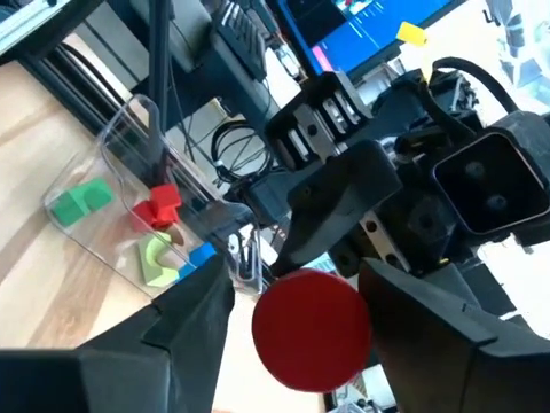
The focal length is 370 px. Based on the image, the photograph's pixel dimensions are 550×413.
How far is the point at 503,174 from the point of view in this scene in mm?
173

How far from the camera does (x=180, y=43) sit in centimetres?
84.0

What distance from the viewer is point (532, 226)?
17.4 cm

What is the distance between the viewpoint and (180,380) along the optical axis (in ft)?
0.20

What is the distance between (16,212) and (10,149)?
75 millimetres

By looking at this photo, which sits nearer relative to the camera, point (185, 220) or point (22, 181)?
point (22, 181)

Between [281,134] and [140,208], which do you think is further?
[140,208]

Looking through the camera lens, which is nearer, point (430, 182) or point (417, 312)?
point (417, 312)

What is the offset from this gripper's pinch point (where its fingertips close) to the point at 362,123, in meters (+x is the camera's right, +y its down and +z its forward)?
(0.038, -0.063, 0.090)

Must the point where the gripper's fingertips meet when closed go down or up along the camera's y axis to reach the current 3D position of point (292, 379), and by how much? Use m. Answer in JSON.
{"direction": "down", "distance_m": 0.023}

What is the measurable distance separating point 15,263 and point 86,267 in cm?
7.2

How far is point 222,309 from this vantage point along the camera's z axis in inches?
3.64

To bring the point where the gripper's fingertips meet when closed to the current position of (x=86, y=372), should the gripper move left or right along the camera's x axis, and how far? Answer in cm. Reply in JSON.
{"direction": "left", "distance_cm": 2.6}

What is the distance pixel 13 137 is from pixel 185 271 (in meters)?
0.24

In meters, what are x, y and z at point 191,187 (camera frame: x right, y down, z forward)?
(-0.134, -0.031, 0.600)

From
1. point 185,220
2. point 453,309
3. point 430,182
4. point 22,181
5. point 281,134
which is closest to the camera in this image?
point 453,309

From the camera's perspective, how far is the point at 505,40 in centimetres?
352.7

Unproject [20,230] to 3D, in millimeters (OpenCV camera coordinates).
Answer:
(-235, 22, 335)

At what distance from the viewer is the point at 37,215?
1.178 feet

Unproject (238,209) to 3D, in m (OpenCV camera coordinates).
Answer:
(-0.057, 0.004, 0.593)

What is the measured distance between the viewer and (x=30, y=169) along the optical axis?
0.38 m

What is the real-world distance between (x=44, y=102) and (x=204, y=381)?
0.48 metres

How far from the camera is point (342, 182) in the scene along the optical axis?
0.18 m

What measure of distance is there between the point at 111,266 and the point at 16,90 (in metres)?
0.23

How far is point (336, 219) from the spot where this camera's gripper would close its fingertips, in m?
0.06

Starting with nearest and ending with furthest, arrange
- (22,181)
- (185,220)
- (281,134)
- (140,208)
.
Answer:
1. (281,134)
2. (22,181)
3. (140,208)
4. (185,220)

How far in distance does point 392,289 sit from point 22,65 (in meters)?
0.53
